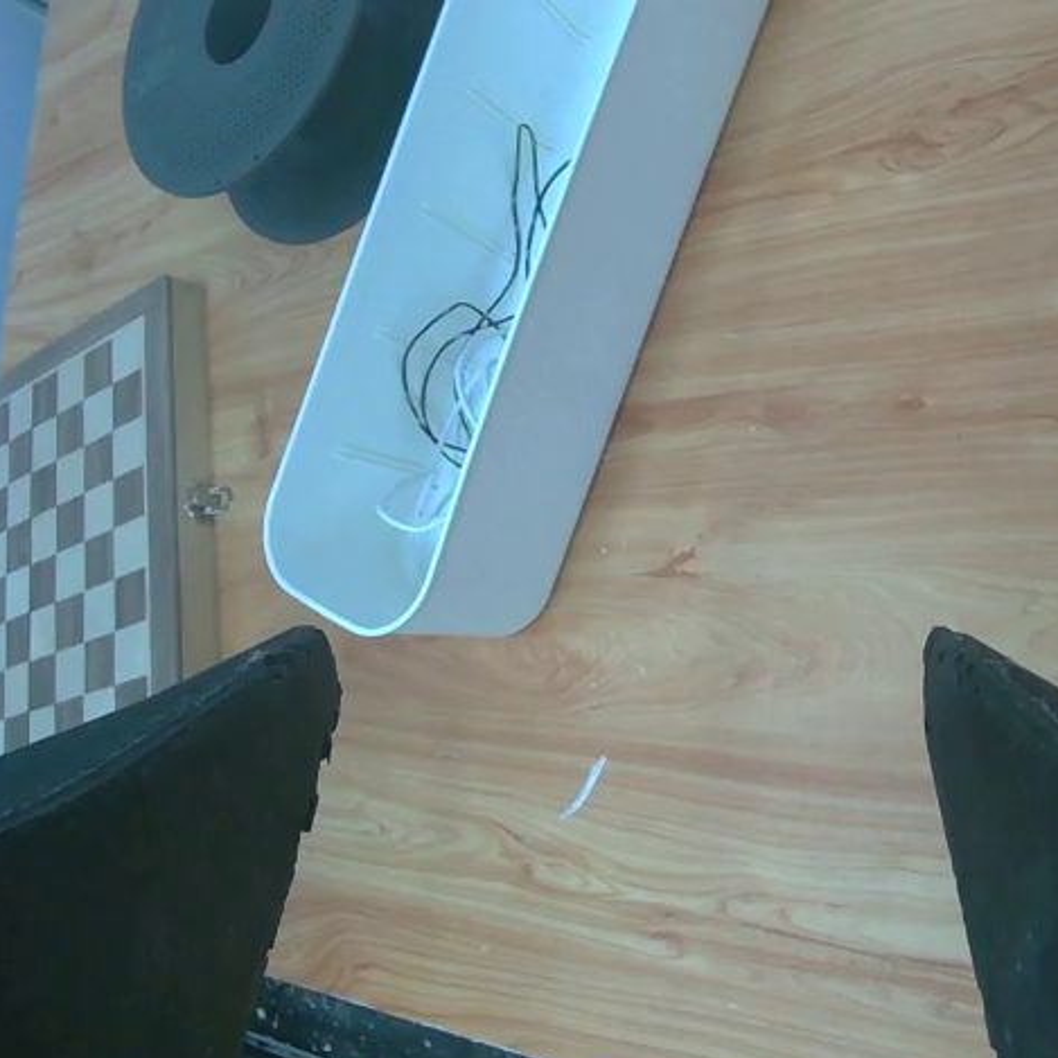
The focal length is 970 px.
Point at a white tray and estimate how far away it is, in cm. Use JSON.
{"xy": [614, 73], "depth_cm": 34.4}
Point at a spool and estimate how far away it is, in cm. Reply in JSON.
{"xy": [262, 80], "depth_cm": 47.6}
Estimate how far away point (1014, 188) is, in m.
0.343
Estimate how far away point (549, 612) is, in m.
0.422
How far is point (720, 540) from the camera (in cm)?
38.4
